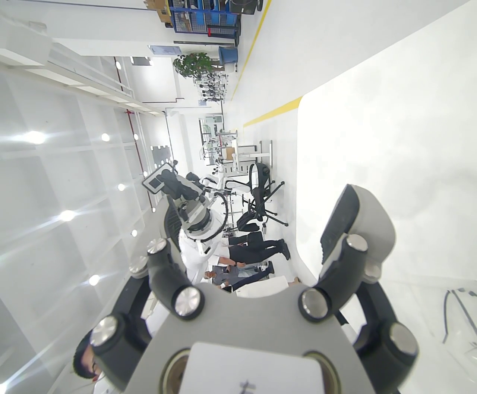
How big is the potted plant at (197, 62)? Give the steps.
Physical span ≈ 104.1 cm
Endpoints: (177, 71), (210, 58)
Span in the image = √((210 − 177)² + (71 − 58)²) = 35 px
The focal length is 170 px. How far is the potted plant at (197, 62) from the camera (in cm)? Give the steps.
Distance = focal length × physical span ÷ span in the image = 170 × 104.1 ÷ 35 = 505.6 cm
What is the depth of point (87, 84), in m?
3.972
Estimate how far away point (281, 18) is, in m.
2.036
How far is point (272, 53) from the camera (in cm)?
241.7
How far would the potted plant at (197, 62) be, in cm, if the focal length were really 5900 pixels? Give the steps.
Distance = focal length × physical span ÷ span in the image = 5900 × 104.1 ÷ 35 = 17548.3 cm
